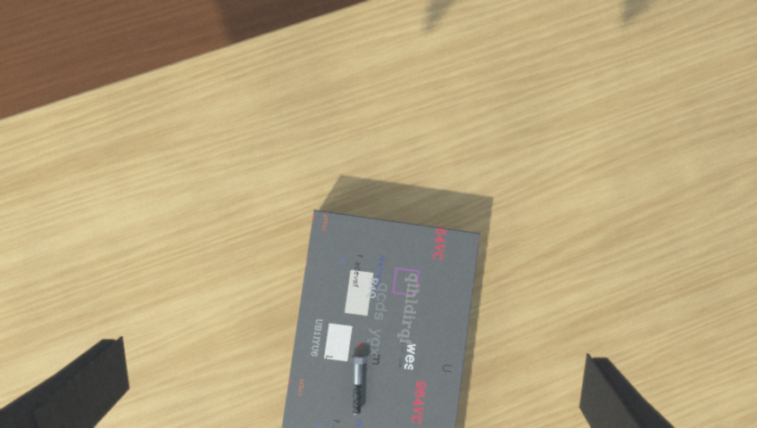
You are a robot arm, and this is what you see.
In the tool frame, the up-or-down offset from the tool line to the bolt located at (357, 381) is 0.088 meters down.
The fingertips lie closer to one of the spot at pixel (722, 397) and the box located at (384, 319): the box located at (384, 319).
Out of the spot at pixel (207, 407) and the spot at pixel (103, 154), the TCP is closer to the spot at pixel (207, 407).
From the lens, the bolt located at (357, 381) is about 0.255 meters away.
